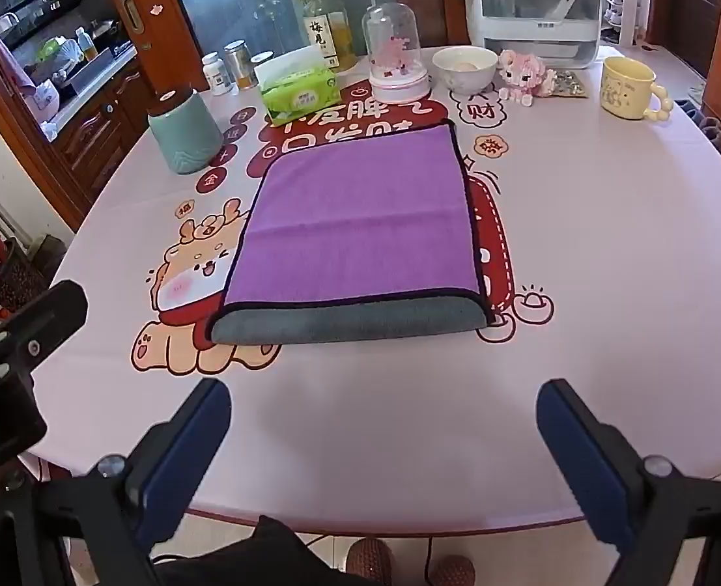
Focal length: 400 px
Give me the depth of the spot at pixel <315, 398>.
36.4 cm
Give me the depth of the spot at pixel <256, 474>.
33.3 cm
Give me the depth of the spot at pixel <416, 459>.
31.5 cm
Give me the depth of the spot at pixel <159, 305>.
47.2 cm
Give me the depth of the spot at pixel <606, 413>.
29.3 cm
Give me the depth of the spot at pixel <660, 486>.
6.0 cm
